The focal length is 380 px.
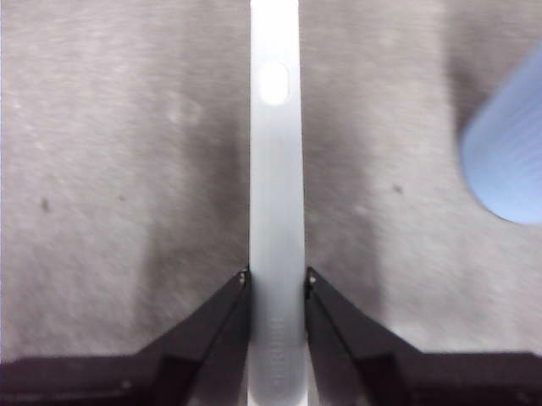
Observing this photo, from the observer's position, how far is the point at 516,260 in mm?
173

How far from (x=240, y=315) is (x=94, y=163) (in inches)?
3.86

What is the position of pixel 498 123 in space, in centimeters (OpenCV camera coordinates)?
(8.6, -3.1, 15.0)

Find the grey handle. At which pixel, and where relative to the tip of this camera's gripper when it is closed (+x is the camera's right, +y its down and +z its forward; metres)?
[275,169], offset (0.000, -0.038, -0.012)

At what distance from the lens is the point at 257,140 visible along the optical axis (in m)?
0.12

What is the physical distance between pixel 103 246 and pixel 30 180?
0.135 ft

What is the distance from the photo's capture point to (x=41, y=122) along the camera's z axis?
0.16 metres

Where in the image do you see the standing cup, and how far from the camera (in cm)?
[507, 161], 14.7 cm

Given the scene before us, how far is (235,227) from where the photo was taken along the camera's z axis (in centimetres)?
16.1

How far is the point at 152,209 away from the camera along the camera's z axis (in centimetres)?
15.9

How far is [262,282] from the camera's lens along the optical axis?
117 mm

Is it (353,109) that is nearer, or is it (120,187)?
(120,187)

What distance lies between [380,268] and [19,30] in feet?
0.64

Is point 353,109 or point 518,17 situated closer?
point 353,109

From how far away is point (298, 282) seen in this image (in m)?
0.12

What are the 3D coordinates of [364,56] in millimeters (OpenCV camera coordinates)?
(44, -75, 197)

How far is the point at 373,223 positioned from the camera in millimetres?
170

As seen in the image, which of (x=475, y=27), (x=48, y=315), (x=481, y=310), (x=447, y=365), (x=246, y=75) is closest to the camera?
(x=447, y=365)

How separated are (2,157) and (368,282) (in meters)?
0.16
